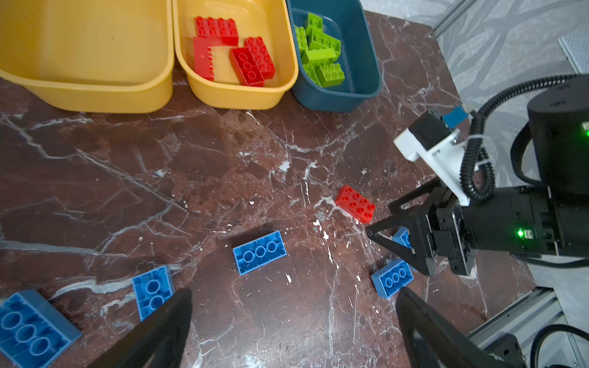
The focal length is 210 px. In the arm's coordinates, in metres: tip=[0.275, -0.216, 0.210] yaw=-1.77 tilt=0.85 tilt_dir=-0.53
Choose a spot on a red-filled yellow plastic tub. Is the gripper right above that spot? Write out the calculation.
Red-filled yellow plastic tub: pixel (235, 95)
Going straight down, the gripper lands at: (239, 275)
Offset right in the picture ≈ -0.026 m
Offset up in the picture ≈ 0.216 m
Picture right, in the arm's axes = (cos(yaw), sin(yaw)) = (cos(-1.77), sin(-1.77)) = (-0.198, -0.980)
Picture up, in the arm's axes = (-sin(yaw), cos(yaw)) = (0.980, -0.198)
Move = offset right × picture right + offset up × picture up = -0.026 × (-0.198, -0.980) + 0.216 × (0.980, -0.198) = (0.217, -0.017) m
Goal = tip + move = (0.275, -0.216) + (0.217, -0.017) = (0.492, -0.233) m
Length of the move = √(0.217² + (-0.017)²) = 0.218 m
Lined up (within 0.02 m)? 0.218 ≥ 0.02, so no
